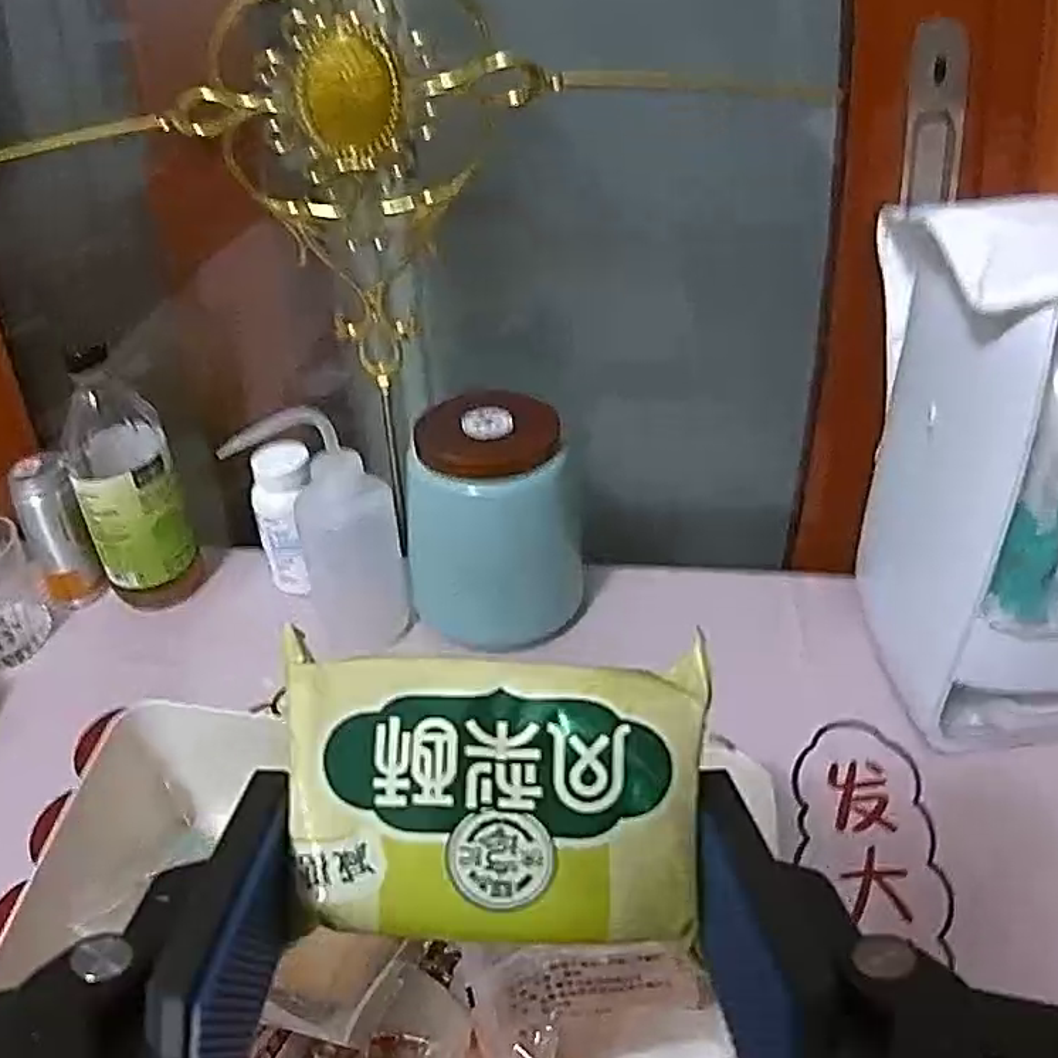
Sweeping your gaze up the frame from its lower edge, which would you notice first, the pale blue jar or the packet at (x=467, y=799)? Answer: the packet
Were the photo printed and hung upside down on a wall, which of the packet at (x=467, y=799) or the pale blue jar would be seen nearer the ceiling? Answer: the packet
If the camera may only move in a straight line, which of the pale blue jar or the packet at (x=467, y=799) is the shorter trip to bump? Answer: the packet
